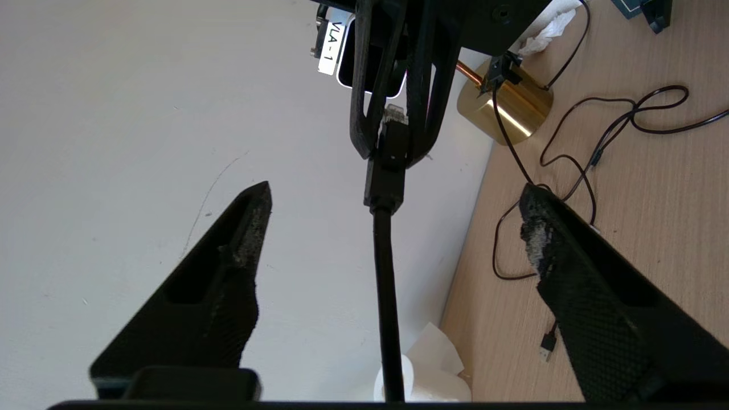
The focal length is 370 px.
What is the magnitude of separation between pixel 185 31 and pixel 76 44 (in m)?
0.126

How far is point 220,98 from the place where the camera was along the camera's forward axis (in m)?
0.502

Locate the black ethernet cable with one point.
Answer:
[386, 285]

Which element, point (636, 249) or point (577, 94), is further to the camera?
point (577, 94)

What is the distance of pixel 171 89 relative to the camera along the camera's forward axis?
18.77 inches

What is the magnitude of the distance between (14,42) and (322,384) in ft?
1.812

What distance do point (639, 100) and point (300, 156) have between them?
1.486ft

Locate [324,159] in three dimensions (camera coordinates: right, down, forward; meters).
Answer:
(-0.063, -0.075, 0.555)

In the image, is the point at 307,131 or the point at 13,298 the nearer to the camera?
the point at 13,298

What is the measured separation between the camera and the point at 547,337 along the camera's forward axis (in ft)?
1.440

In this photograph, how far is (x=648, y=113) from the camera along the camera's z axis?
45.0 centimetres

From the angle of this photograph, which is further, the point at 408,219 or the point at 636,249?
the point at 408,219

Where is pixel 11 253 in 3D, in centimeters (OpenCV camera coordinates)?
(-37.3, 4.7, 38.2)

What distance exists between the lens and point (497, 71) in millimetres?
577

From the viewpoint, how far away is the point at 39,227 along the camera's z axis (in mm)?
395

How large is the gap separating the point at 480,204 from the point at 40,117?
632 millimetres

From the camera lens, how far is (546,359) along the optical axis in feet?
1.418

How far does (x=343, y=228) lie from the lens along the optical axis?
0.551 meters
